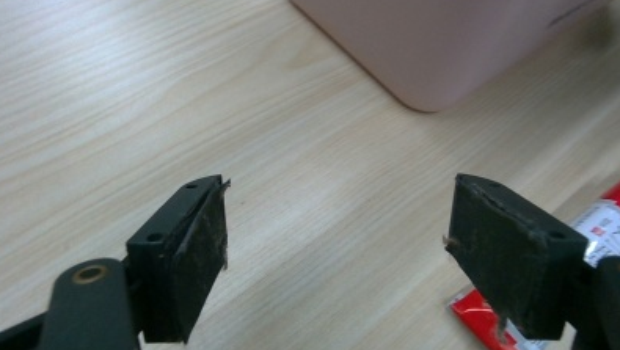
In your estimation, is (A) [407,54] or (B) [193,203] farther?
(A) [407,54]

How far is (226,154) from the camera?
17.3cm

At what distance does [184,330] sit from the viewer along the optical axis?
7.1 cm

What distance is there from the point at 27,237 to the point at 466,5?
210 mm

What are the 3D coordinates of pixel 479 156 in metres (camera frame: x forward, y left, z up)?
(0.179, -0.090, 0.010)

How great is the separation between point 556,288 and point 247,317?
0.11m

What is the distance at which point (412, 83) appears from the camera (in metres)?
0.18

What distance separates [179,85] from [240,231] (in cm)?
9.6

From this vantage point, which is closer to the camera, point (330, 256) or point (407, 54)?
point (330, 256)

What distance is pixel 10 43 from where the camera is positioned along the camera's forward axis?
20.2 centimetres

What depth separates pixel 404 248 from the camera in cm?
15.4

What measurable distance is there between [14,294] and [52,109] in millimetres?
96

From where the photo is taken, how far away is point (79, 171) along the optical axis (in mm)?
165

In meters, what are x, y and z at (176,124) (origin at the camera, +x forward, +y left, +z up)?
(0.180, 0.071, 0.027)

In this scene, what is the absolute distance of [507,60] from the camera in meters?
0.19

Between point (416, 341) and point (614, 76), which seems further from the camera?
point (614, 76)

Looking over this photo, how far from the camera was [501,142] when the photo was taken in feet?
0.60
